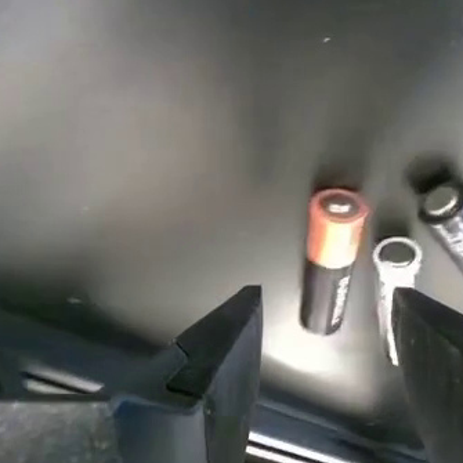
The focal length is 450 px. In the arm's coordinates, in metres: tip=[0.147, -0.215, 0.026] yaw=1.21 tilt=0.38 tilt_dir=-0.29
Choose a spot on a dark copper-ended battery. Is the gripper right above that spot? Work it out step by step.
Dark copper-ended battery: at (326, 261)
Spot straight below the gripper: (320, 249)
Offset right in the picture ≈ 0.002 m
Offset up in the picture ≈ -0.005 m
Picture right, in the arm's axes = (cos(yaw), sin(yaw)) = (cos(1.21), sin(1.21)) = (0.353, 0.936)
Picture up, in the arm's axes = (-sin(yaw), cos(yaw)) = (-0.936, 0.353)
Move = offset right × picture right + offset up × picture up = 0.002 × (0.353, 0.936) + (-0.005) × (-0.936, 0.353) = (0.005, 0.000) m
Goal = tip + move = (0.147, -0.215) + (0.005, 0.000) = (0.152, -0.215) m
Distance to move = √(0.005² + 0.000²) = 0.005 m
Lined up (within 0.02 m)? 0.005 < 0.02, so yes
